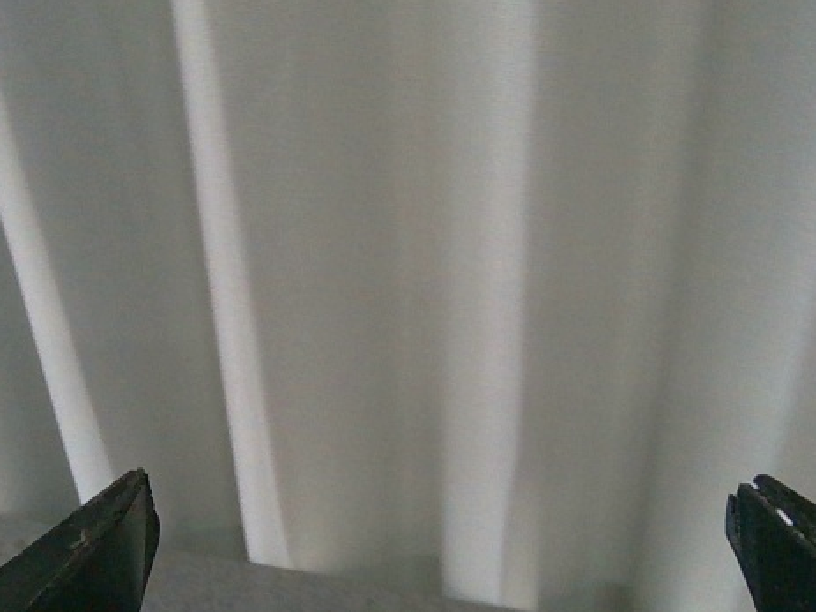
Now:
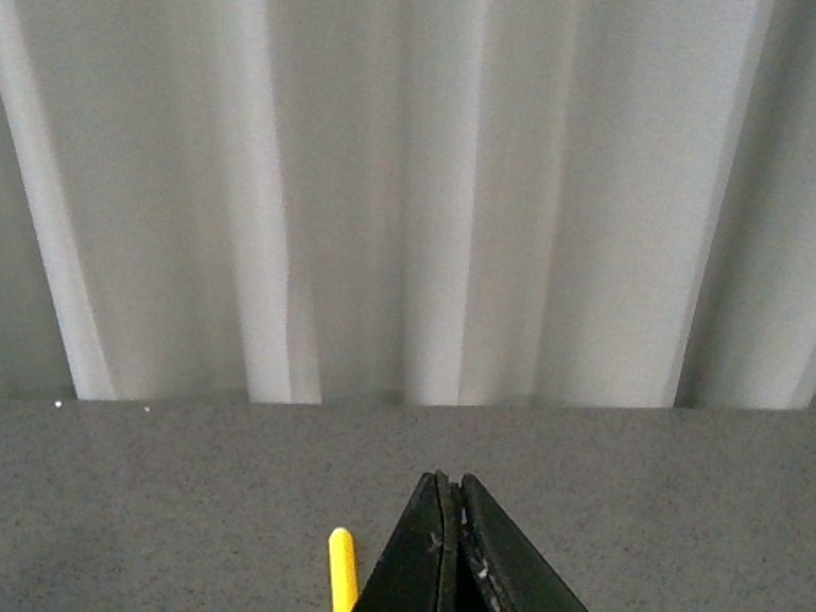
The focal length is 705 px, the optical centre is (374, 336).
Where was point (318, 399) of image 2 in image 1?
[532, 605]
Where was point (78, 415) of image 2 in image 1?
[246, 585]
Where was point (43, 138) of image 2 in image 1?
[240, 283]
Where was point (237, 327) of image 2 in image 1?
[437, 499]
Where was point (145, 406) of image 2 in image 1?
[323, 584]
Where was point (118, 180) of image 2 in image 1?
[319, 329]
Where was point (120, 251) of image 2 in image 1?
[312, 407]
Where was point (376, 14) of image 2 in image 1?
[661, 145]
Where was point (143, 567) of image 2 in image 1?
out of view
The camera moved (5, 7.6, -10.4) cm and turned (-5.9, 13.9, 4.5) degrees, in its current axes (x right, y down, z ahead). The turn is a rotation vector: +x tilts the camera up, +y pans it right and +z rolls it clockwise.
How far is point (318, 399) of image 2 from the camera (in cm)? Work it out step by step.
Match in image 1: (532, 605)
Lens distortion: small
With the camera's turn undone = (532, 605) rotated by (5.9, -13.9, -4.5) degrees = (373, 513)
Disparity in y = 513 − 399 = 114 px
Pixels from centre = 513 − 336 = 177 px
Depth = (focal length × move down − pixels from centre × move ahead) / disparity = (705 × 7.6 − 177 × (-10.4)) / 114 = (5358 − (-1840.8)) / 114 = 7198.8 / 114 = 63.1 cm
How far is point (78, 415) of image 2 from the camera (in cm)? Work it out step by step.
Match in image 1: (246, 585)
Lens distortion: small
With the camera's turn undone = (246, 585) rotated by (5.9, -13.9, -4.5) degrees = (84, 537)
Disparity in y = 537 − 415 = 122 px
Pixels from centre = 537 − 336 = 201 px
Depth = (focal length × move down − pixels from centre × move ahead) / disparity = (705 × 7.6 − 201 × (-10.4)) / 122 = (5358 − (-2090.4)) / 122 = 7448.4 / 122 = 61.1 cm
